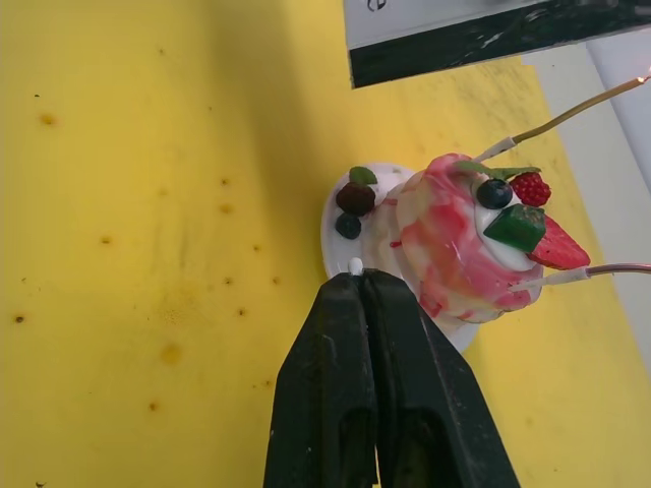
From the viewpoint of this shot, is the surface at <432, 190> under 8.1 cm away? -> No
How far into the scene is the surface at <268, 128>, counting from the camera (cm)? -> ~22.2 cm
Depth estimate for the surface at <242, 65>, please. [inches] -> ~9.0 in
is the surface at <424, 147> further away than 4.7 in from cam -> Yes
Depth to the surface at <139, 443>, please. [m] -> ~0.141 m
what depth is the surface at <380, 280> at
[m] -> ~0.087 m
